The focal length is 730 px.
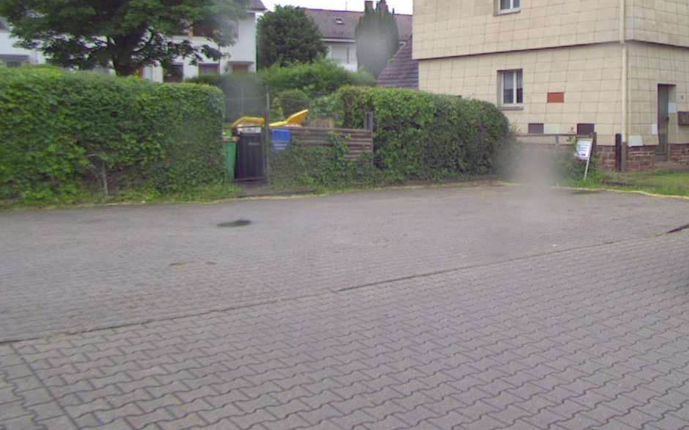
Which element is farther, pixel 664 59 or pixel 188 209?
pixel 664 59

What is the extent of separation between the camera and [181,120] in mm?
13228

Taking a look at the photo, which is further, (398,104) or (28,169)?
(398,104)

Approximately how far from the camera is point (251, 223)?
33.1ft

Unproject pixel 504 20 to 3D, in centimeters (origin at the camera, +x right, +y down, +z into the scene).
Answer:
(455, -530, 1984)

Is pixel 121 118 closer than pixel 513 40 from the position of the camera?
Yes

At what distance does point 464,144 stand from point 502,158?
134 cm

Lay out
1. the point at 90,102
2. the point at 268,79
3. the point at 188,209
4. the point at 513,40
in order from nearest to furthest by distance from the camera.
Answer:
the point at 188,209, the point at 90,102, the point at 513,40, the point at 268,79

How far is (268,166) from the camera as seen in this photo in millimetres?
14316

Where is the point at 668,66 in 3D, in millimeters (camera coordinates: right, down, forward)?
(8438, -3682, 17793)

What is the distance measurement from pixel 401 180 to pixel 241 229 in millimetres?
7284

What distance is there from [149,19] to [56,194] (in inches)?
625

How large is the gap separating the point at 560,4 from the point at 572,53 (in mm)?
1316

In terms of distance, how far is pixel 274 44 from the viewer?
170 feet

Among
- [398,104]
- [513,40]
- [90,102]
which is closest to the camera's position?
[90,102]

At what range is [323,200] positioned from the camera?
43.1 feet

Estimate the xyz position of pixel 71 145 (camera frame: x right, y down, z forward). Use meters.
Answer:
(-4.42, -1.12, 12.53)

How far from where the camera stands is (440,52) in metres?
22.1

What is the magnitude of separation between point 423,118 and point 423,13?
7.37m

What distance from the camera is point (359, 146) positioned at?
15.6m

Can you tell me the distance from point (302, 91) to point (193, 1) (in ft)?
22.8

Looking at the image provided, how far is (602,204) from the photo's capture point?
40.1 feet

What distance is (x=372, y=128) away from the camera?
15.7 metres
